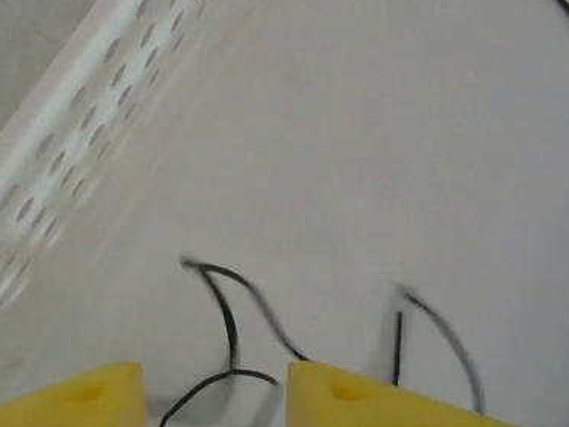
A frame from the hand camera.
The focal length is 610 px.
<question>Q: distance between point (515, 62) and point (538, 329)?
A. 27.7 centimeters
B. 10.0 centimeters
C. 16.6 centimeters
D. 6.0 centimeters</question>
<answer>B</answer>
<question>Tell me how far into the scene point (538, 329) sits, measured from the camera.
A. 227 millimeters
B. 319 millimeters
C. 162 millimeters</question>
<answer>A</answer>
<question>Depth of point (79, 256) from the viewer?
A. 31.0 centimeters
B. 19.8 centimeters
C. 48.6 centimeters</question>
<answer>B</answer>
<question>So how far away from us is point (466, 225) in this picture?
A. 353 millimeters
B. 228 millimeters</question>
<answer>B</answer>
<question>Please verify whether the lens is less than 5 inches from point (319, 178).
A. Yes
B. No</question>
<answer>B</answer>
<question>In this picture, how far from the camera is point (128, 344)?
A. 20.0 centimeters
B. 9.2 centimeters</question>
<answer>A</answer>
